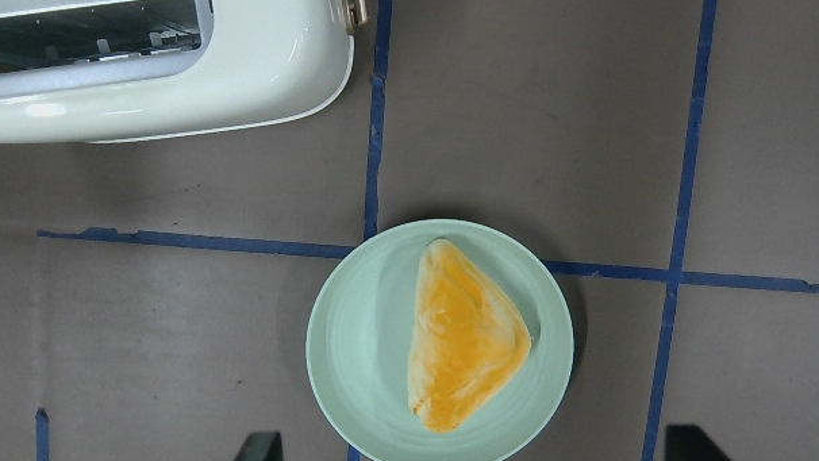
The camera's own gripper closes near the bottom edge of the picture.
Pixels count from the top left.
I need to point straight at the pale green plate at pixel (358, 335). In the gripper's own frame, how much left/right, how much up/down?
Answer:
left by 6.3 centimetres, then down by 6.5 centimetres
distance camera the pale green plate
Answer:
48.3 centimetres
